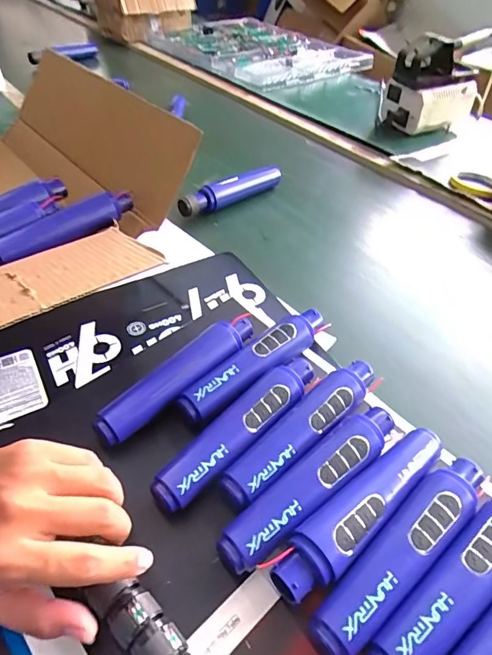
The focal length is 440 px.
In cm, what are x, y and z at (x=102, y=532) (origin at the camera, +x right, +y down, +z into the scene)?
(-8.6, 12.2, 26.0)

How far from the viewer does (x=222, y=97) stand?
41.18 inches

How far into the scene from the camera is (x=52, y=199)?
0.52 metres

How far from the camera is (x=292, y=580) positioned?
28.0 centimetres

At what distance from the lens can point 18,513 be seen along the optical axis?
0.787 feet

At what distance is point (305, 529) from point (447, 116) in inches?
35.13

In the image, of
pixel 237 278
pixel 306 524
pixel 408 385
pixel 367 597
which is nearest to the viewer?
pixel 367 597

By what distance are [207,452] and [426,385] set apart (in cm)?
27.3

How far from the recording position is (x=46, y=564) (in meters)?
0.23

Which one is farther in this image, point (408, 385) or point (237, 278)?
point (237, 278)

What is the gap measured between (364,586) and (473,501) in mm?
111

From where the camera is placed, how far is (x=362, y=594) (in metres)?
0.28

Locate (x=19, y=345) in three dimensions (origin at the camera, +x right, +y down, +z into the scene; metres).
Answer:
(-0.224, 0.018, 0.432)

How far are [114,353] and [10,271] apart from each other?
125mm

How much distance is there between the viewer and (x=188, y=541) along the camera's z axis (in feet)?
1.06

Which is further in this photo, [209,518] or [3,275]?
[3,275]

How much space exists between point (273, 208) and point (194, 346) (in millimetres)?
351

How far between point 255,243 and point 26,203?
11.58 inches

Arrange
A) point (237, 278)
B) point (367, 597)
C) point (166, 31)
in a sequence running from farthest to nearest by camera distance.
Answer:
point (166, 31), point (237, 278), point (367, 597)

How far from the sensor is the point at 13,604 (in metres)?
0.24

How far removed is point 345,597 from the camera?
0.28m

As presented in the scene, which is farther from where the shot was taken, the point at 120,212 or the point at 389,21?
the point at 389,21

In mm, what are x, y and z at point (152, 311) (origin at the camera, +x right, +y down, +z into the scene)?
(-105, -18, 493)
